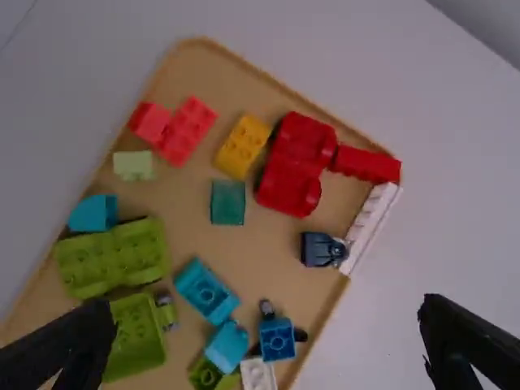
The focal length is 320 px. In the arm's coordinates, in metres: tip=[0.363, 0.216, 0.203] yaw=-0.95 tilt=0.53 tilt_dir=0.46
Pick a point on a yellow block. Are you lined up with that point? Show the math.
Yellow block: at (248, 137)
Where the gripper would land: (247, 246)
Offset right in the picture: about 0.000 m
Offset up in the picture: about 0.105 m
Picture right, in the arm's axes = (cos(yaw), sin(yaw)) = (cos(-0.95), sin(-0.95)) = (0.582, -0.813)
Picture up, in the arm's axes = (-sin(yaw), cos(yaw)) = (0.813, 0.582)
Move = offset right * picture right + offset up * picture up = 0.000 * (0.582, -0.813) + 0.105 * (0.813, 0.582) = (0.085, 0.061) m
Goal = tip + move = (0.363, 0.216) + (0.085, 0.061) = (0.448, 0.277) m
Distance to move = sqrt(0.085^2 + 0.061^2) = 0.105 m
Lined up (within 0.02 m)? 0.105 >= 0.02, so no
